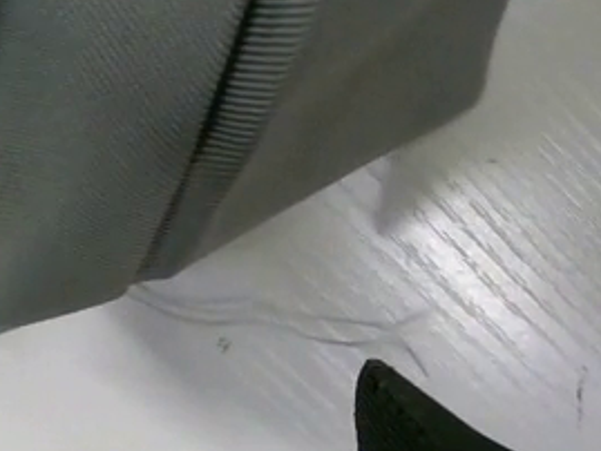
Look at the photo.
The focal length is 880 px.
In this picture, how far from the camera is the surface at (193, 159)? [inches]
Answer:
5.0 in
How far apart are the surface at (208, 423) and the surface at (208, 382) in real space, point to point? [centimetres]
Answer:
1.3 cm
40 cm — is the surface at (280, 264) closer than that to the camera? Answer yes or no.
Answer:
Yes
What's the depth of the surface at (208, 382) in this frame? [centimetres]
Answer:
19.1 cm
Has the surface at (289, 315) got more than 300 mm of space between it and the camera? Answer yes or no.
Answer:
No
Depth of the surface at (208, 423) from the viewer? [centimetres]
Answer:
19.8 cm
